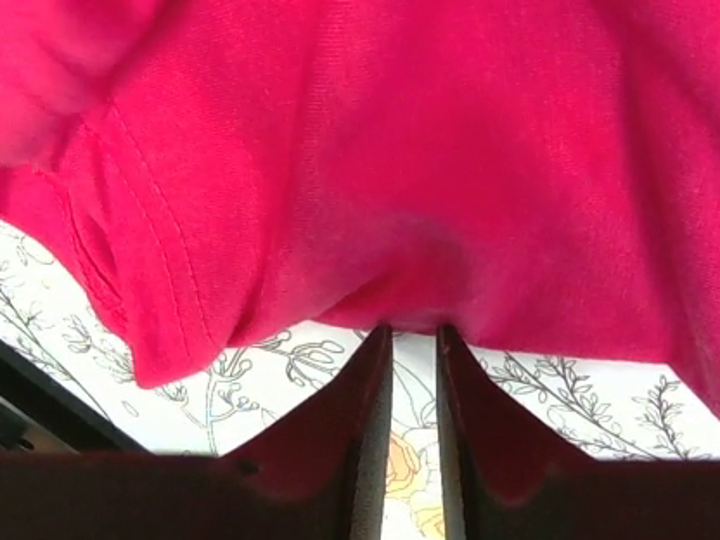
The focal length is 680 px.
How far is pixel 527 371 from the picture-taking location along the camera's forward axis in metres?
0.15

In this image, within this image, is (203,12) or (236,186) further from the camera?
(236,186)

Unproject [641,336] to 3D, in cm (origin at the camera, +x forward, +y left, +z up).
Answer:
(13.0, -5.5, -1.3)

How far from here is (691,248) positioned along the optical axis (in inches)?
4.14

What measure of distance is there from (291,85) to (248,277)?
45mm

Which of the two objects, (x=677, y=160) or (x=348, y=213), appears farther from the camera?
(x=348, y=213)

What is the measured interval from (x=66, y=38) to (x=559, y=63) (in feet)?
0.25

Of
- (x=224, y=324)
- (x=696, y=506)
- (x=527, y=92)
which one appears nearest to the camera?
(x=696, y=506)

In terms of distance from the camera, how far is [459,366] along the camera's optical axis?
116 millimetres

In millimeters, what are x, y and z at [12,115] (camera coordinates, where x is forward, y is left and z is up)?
(113, 55, 25)

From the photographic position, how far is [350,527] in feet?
0.26

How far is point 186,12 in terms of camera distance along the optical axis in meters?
0.11

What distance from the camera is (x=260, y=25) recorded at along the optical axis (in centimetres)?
11.3

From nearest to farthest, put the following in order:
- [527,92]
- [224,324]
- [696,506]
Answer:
[696,506]
[527,92]
[224,324]

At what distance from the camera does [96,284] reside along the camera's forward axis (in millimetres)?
163

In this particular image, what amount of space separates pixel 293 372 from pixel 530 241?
77mm

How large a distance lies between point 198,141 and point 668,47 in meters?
0.08

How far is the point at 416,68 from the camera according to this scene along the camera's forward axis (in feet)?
0.35

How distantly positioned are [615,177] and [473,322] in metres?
0.04

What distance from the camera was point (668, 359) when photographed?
13.1 centimetres

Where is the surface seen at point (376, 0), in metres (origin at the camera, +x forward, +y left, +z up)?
(0.103, -0.003, 0.041)

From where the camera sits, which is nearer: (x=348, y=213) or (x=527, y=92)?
(x=527, y=92)
